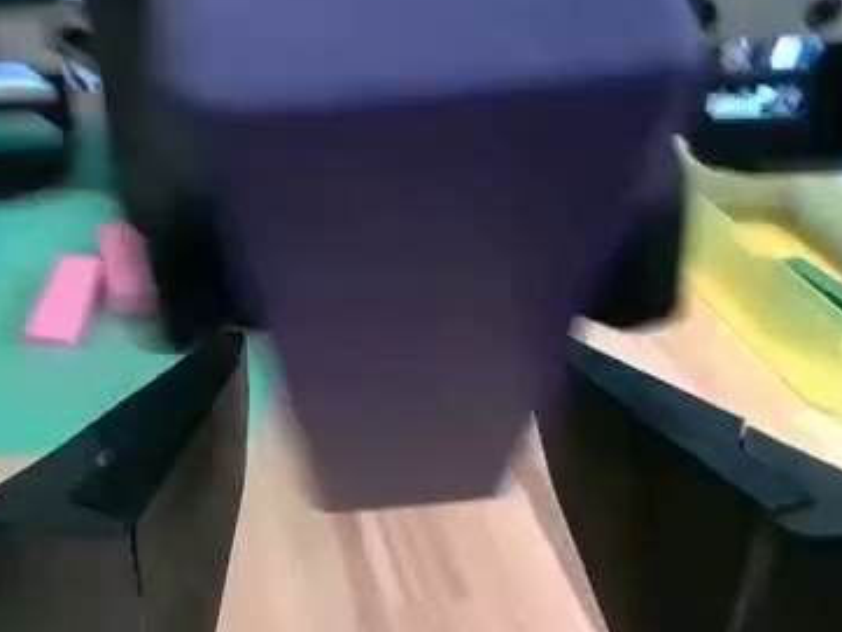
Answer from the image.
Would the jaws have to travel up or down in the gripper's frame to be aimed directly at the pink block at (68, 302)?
Down.
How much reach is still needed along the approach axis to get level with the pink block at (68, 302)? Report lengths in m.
Approx. 0.281 m.
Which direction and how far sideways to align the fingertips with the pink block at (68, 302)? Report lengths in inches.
6.3 in to the left.
